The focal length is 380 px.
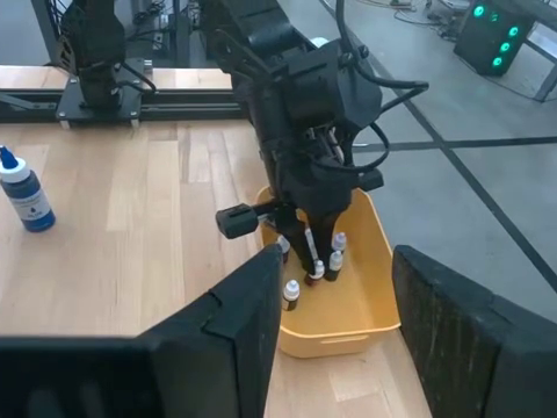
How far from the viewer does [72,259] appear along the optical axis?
0.462 metres

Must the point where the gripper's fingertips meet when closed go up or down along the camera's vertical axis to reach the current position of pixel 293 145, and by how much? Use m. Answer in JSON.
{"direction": "up", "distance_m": 0.078}

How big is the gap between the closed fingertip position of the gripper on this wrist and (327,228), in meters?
0.299

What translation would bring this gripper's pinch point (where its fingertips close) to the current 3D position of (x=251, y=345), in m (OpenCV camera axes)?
(-0.022, 0.011, -0.030)

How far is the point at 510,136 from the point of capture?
2334mm

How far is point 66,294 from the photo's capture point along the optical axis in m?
0.429

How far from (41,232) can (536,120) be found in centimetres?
300.1

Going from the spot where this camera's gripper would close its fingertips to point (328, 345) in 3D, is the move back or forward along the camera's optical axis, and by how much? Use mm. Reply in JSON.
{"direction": "forward", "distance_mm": 255}

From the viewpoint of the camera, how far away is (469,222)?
174.8 centimetres

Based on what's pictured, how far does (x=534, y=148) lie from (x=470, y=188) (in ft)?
2.441

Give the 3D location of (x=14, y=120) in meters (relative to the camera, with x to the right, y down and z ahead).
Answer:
(-0.424, -0.143, 0.623)

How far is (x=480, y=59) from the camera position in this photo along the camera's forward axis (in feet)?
9.693

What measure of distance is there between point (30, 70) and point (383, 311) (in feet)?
2.530

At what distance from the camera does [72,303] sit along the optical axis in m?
0.422

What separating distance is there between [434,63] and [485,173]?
1.439m

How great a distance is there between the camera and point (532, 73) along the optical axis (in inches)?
118.01

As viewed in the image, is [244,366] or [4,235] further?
[4,235]

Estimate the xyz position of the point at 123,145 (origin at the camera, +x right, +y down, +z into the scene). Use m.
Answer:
(-0.248, -0.102, 0.615)

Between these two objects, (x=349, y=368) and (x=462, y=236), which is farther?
(x=462, y=236)

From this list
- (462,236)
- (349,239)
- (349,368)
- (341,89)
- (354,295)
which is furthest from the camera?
(462,236)

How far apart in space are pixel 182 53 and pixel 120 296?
1979mm

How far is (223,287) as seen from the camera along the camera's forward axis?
8.1cm

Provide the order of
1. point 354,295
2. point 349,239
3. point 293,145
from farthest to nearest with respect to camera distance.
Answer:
point 349,239 → point 354,295 → point 293,145

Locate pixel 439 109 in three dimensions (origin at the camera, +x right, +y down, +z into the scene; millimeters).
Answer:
(1089, -672, 2475)

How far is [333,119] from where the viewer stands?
318mm

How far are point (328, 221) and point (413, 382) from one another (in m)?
0.194
